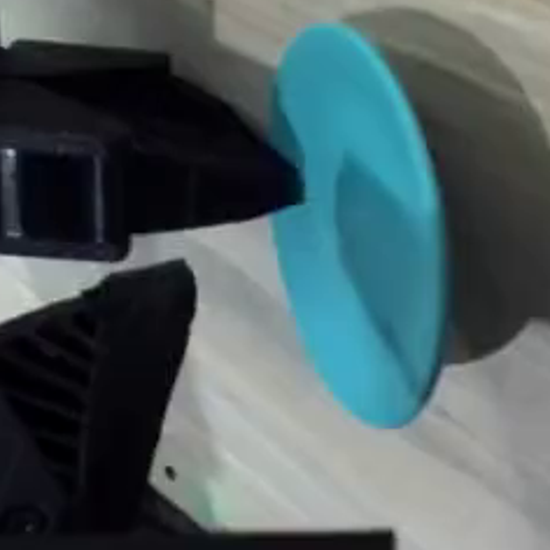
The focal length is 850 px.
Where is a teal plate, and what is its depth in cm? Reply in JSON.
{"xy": [362, 241], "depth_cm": 24.4}
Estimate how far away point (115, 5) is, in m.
0.316
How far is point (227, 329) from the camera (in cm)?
33.9
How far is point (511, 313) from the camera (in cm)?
25.4
